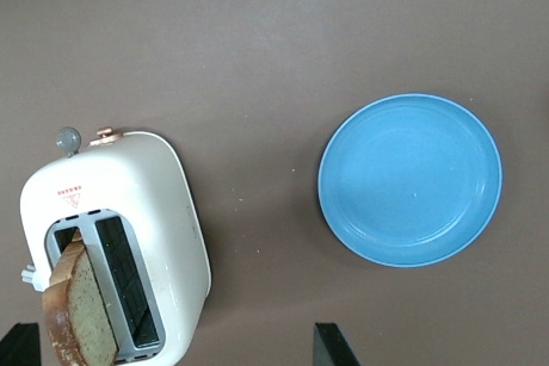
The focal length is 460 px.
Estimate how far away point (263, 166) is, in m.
0.555
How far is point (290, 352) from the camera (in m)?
0.591
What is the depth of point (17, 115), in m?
0.580
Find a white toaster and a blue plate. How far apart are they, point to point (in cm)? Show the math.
White toaster: pixel (162, 212), depth ≈ 43.6 cm
Blue plate: pixel (409, 179), depth ≈ 53.2 cm
Offset across the image ≈ 27.7 cm
Depth offset = 53.2 - 43.6 = 9.6 cm
Distance = sqrt(offset across the image^2 + depth offset^2) = sqrt(27.7^2 + 9.6^2) = 29.3 cm
